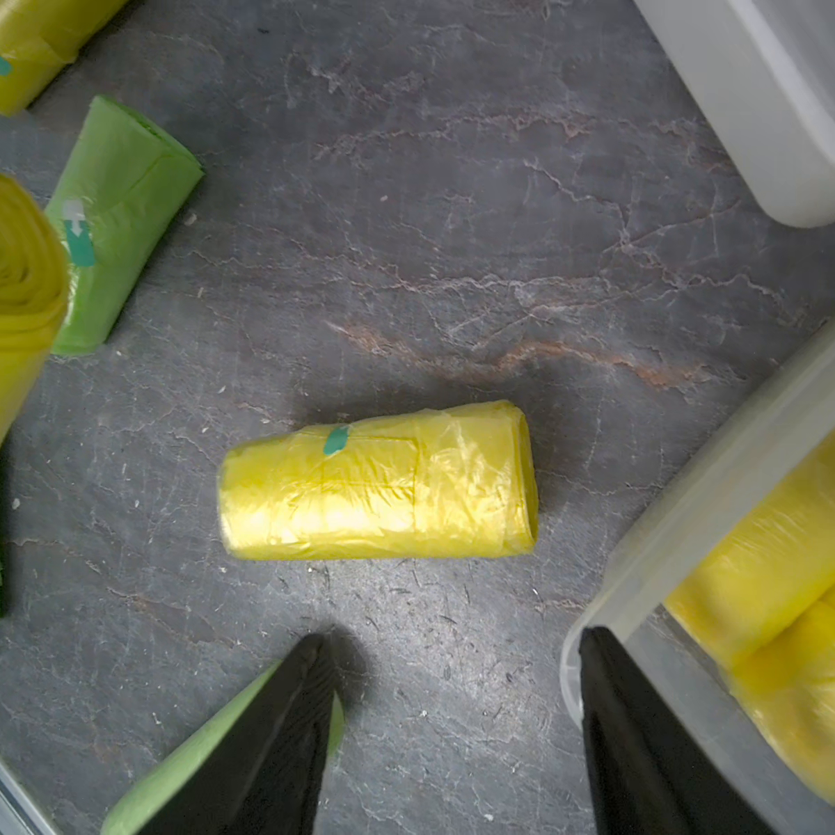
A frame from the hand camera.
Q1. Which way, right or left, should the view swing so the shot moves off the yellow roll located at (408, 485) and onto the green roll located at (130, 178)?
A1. Left.

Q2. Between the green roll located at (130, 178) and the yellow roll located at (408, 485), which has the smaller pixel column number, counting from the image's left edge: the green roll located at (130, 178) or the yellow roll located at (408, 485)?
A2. The green roll.

